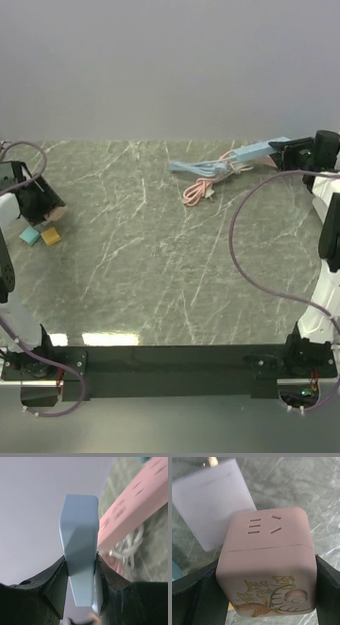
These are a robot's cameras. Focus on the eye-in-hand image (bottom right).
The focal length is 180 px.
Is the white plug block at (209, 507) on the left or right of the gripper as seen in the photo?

Left

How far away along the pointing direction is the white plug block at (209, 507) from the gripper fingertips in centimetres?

2.5 centimeters

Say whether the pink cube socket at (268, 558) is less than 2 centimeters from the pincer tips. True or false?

False

